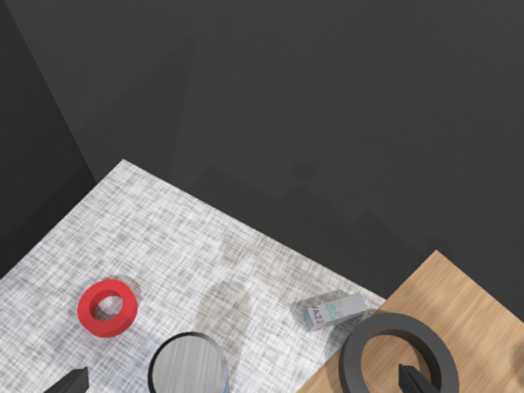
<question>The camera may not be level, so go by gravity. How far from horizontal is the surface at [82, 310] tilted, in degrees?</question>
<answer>about 0°</answer>
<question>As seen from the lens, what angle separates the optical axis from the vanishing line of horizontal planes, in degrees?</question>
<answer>about 56°</answer>
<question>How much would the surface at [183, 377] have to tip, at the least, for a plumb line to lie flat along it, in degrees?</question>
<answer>about 90°</answer>
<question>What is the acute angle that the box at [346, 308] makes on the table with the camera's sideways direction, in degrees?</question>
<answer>about 17°</answer>
